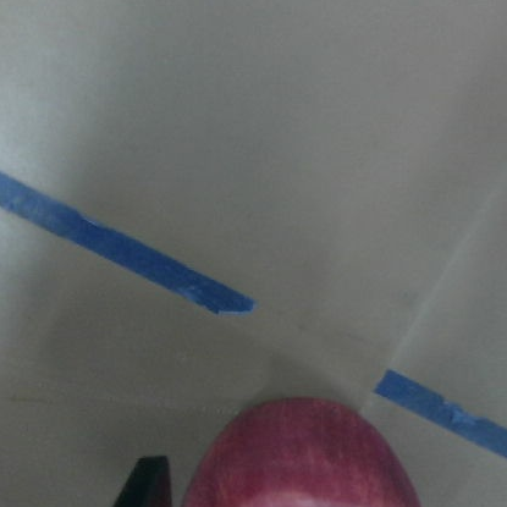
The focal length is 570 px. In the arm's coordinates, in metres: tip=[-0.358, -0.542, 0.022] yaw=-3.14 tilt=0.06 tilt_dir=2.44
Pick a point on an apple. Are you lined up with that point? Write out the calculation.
Apple: at (298, 477)
Spot straight below the gripper: (339, 465)
Gap right in the picture ≈ -0.013 m
Gap up in the picture ≈ 0.005 m, after correcting for the viewing angle (in raw pixels, the point is below the landing spot)
Picture right, in the arm's axes = (cos(yaw), sin(yaw)) = (cos(-3.14), sin(-3.14)) = (-1.000, -0.002)
Picture up, in the arm's axes = (-sin(yaw), cos(yaw)) = (0.002, -1.000)
Move = gap right × picture right + gap up × picture up = -0.013 × (-1.000, -0.002) + 0.005 × (0.002, -1.000) = (0.013, -0.005) m
Goal = tip + move = (-0.358, -0.542) + (0.013, -0.005) = (-0.345, -0.547) m
Length of the move = √(0.013² + (-0.005)²) = 0.014 m
Lined up (within 0.02 m)? 0.014 < 0.02, so yes
